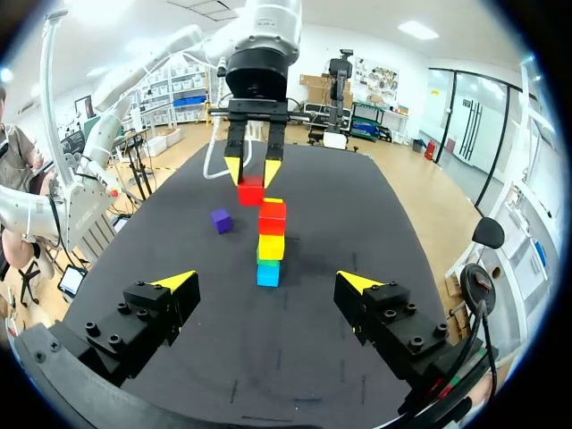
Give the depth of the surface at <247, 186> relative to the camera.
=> 23.1 centimetres
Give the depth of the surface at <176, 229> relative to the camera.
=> 34.6 centimetres
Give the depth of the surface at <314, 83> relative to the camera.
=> 302.9 centimetres
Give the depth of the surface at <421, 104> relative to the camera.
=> 290.9 centimetres
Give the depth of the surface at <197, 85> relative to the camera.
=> 337.4 centimetres
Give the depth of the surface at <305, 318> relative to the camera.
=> 22.5 centimetres
